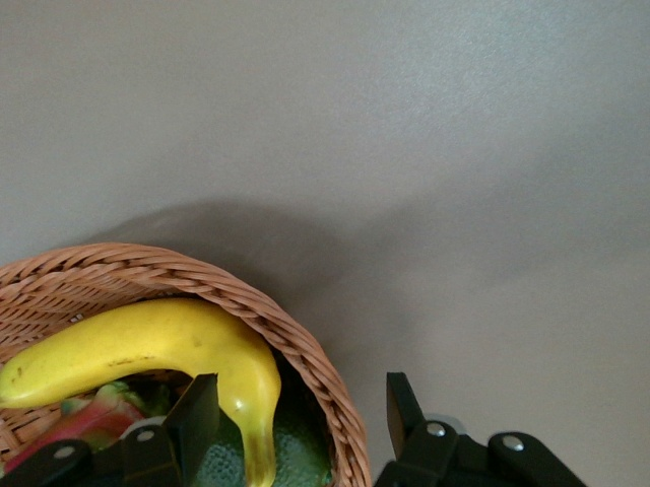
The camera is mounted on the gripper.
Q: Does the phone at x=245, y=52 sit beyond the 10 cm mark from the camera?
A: I can't tell, because I don't see any phone.
